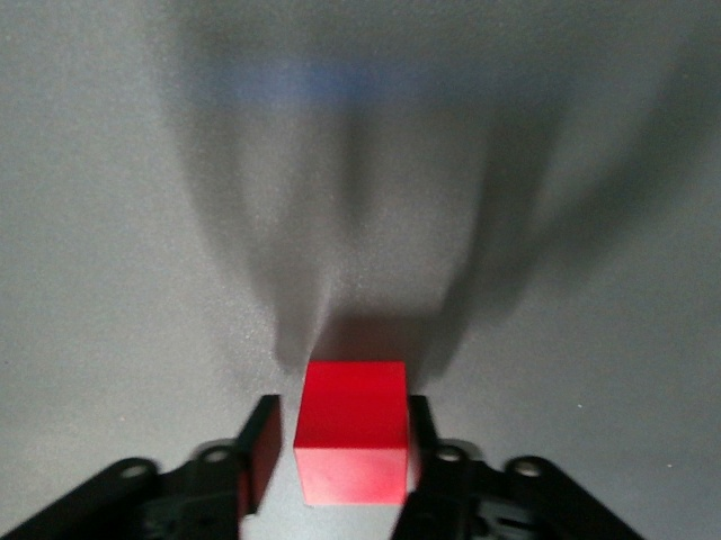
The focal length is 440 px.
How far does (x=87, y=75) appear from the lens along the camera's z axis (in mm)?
103

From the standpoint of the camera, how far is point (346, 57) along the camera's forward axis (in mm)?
99

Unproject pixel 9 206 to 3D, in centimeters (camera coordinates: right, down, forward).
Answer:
(-10.2, -1.9, 12.5)

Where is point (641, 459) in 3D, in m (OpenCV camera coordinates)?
(0.119, 0.080, 0.185)

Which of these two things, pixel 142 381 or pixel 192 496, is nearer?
pixel 192 496

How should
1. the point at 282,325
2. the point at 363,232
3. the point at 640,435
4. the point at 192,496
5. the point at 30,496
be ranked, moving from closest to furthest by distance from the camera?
the point at 192,496
the point at 363,232
the point at 282,325
the point at 640,435
the point at 30,496

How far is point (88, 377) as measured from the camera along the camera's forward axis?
0.549 feet

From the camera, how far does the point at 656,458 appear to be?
0.602 feet

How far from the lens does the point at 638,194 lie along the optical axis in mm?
115

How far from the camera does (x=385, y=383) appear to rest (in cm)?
14.4

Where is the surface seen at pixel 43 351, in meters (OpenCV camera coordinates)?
(-0.118, 0.030, 0.160)

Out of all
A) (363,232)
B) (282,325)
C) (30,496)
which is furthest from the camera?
(30,496)

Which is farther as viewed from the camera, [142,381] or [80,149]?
[142,381]

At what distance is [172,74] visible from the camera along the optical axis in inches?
4.03

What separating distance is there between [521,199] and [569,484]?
72 millimetres

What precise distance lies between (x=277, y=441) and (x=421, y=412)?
5.4 centimetres

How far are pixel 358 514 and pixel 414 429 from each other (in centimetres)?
10.7

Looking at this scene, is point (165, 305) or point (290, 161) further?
point (165, 305)

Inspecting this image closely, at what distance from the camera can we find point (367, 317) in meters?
0.144

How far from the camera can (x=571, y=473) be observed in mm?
192

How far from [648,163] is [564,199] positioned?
0.070 feet

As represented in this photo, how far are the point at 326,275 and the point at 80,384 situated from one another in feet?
0.374

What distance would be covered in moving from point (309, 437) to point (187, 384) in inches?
2.54
